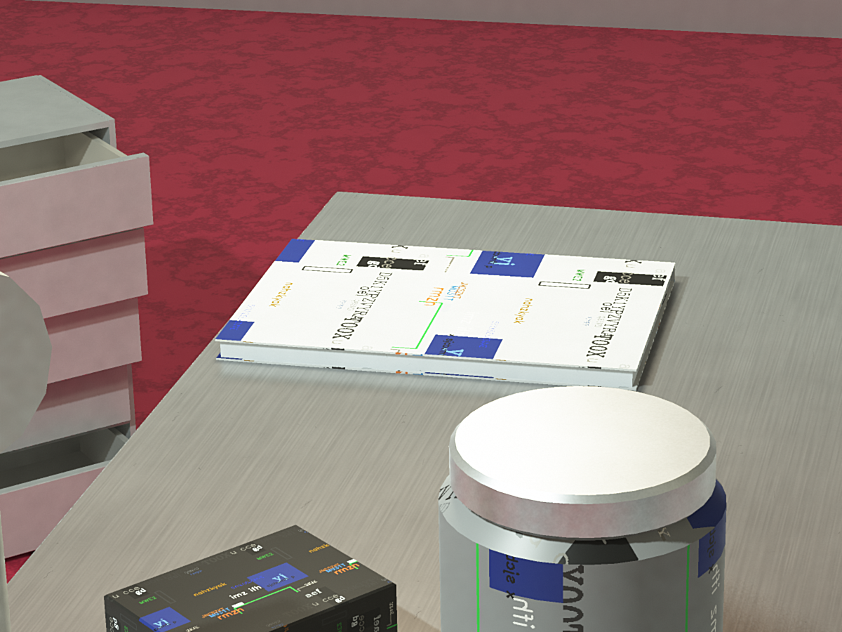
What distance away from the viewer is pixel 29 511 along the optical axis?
2.78 m

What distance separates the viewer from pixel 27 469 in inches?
117.46

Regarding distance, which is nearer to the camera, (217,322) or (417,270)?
(417,270)

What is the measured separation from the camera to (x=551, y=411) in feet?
2.57

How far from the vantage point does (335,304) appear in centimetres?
123.5

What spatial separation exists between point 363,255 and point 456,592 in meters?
0.55

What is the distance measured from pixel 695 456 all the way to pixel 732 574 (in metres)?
0.25

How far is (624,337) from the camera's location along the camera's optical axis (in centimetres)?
119.0

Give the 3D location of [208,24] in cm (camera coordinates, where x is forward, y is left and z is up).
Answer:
(480.1, 40.7, 55.7)

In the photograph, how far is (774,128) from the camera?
163.33 inches

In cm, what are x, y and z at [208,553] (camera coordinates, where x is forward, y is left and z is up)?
(101.9, 8.6, -9.6)

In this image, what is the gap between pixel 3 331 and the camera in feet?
2.44

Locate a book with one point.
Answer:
(453,314)

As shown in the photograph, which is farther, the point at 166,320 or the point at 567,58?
the point at 567,58

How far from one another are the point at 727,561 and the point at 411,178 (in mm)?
2970

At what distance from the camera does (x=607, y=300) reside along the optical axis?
1232mm

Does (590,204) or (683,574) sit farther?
(590,204)

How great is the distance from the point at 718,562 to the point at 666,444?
0.04 metres
